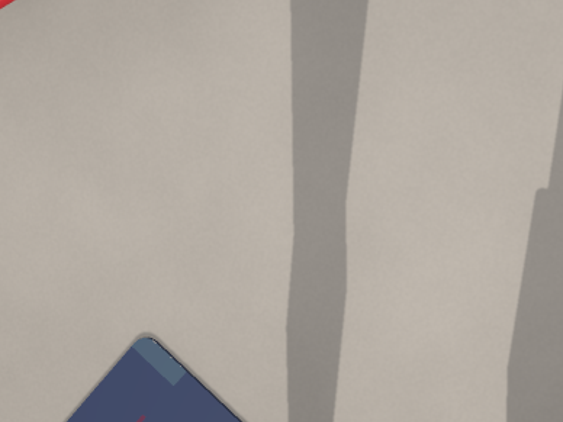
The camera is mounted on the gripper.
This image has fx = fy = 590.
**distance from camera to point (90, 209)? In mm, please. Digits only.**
123

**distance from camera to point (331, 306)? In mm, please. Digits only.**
112

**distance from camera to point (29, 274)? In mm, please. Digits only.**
128

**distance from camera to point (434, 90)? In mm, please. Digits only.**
105

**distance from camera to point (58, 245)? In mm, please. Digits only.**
126

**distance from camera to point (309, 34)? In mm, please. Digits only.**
111

